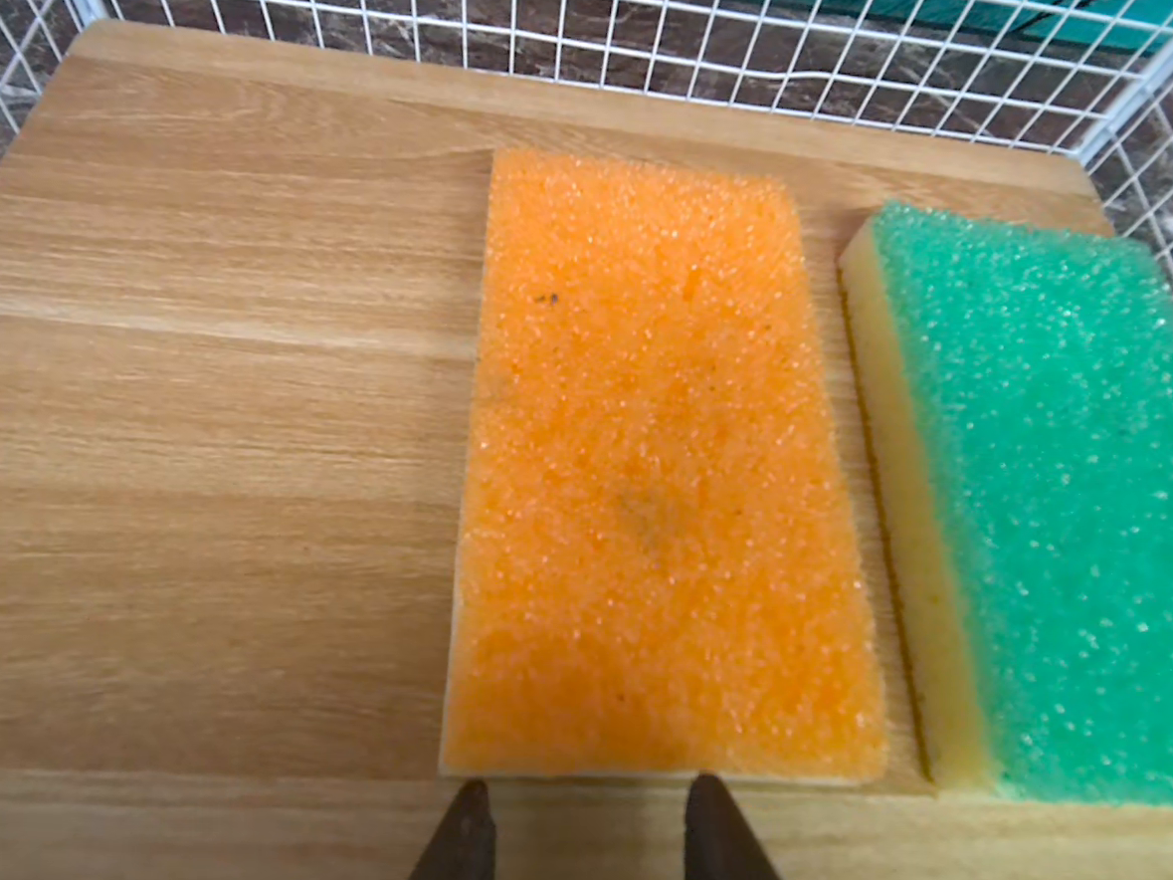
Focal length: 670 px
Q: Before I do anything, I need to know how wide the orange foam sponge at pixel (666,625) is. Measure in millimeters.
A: 67 millimeters or so.
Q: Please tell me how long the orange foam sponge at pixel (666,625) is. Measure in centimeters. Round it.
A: 12 centimeters.
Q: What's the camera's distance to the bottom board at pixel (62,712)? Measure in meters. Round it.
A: It's roughly 0.11 meters from the lens.
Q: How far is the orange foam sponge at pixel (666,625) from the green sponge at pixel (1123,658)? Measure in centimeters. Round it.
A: Looks like 8 centimeters.
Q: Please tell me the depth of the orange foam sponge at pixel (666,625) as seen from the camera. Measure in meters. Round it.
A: The depth is 0.11 meters.
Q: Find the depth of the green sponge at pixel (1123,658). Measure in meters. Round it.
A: 0.11 meters.
